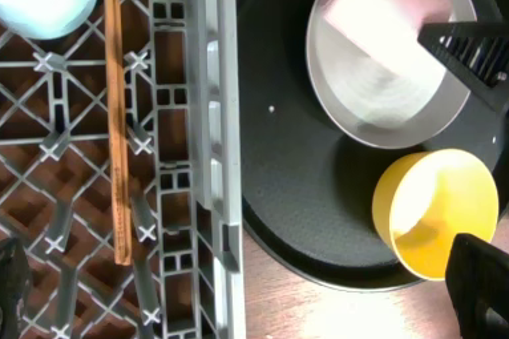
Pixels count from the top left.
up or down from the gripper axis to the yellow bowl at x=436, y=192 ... down
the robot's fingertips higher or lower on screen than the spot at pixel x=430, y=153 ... lower
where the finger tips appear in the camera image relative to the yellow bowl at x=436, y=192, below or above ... below
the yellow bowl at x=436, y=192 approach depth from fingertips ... 28 centimeters
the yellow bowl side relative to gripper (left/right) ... right
